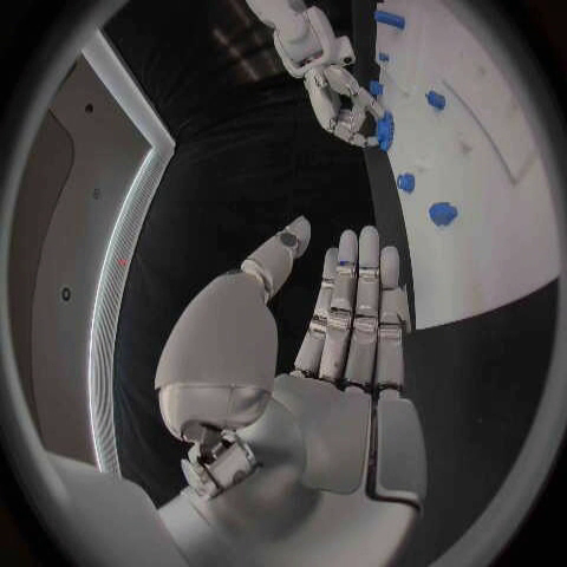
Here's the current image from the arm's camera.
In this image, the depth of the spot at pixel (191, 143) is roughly 127.2 cm.
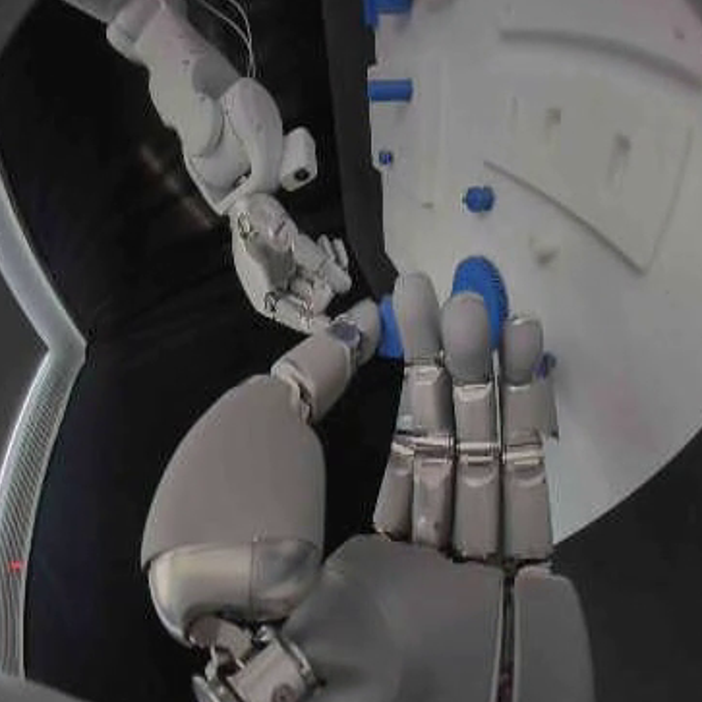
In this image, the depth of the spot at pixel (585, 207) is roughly 8.2 cm.
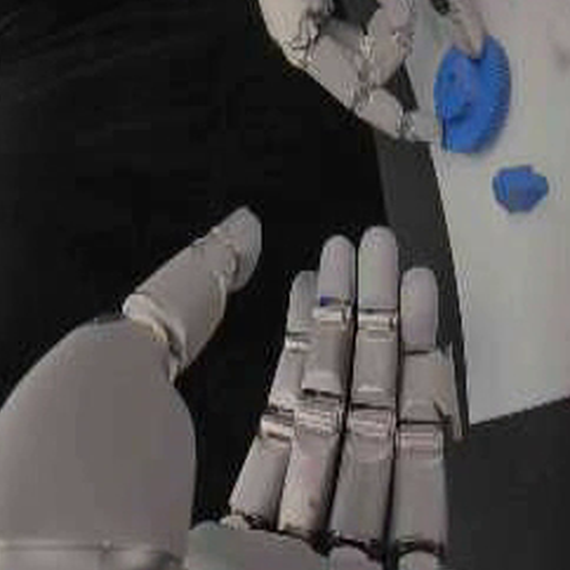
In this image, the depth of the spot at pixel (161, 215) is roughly 77.4 cm.
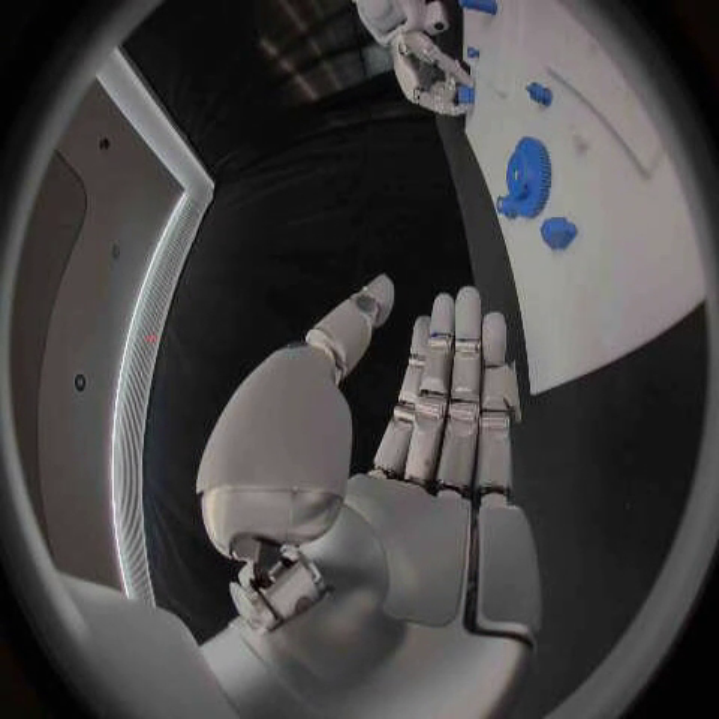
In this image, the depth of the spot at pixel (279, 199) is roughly 99.9 cm.
